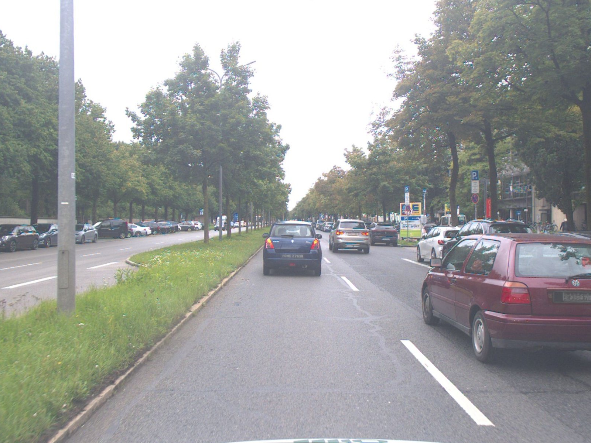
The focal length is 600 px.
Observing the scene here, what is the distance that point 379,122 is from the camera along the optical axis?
32.6m

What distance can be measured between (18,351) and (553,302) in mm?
4800

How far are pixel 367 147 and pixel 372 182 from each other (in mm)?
2974

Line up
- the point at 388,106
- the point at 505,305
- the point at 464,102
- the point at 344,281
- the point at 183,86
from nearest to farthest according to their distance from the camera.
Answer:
the point at 505,305 → the point at 344,281 → the point at 464,102 → the point at 183,86 → the point at 388,106

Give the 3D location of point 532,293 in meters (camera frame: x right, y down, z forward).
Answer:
(2.26, 0.66, 5.65)

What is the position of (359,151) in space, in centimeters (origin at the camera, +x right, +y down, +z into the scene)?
(557, -585, 5185)

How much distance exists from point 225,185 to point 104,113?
21.7 m

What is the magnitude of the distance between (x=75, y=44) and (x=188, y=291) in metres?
4.34

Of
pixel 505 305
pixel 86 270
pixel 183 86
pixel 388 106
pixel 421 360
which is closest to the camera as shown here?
pixel 505 305

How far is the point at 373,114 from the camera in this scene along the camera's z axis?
1324 inches

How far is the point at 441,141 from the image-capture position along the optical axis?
30.4 meters

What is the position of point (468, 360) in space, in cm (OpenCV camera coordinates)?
(192, 147, 657)

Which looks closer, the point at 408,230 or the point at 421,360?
the point at 421,360

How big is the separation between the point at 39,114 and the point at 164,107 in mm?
13957

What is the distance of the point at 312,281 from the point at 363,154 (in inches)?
1451

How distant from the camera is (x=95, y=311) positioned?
21.6 feet

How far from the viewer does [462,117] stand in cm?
2377

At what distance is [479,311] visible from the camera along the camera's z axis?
261 inches

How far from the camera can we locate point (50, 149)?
38.2m

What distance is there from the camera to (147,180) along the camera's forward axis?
78.7m

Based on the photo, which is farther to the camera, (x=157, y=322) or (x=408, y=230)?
(x=408, y=230)

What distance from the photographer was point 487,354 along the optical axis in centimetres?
680

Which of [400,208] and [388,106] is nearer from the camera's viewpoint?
[388,106]
